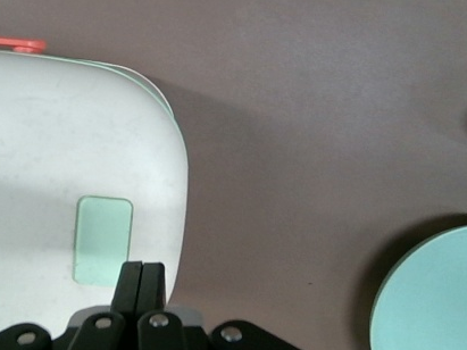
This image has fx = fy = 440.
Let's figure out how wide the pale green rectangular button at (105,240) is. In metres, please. 0.026
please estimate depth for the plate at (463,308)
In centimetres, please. 40.5
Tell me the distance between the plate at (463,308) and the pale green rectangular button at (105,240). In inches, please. 15.0
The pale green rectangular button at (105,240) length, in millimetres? 44
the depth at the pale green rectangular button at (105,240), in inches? 8.1
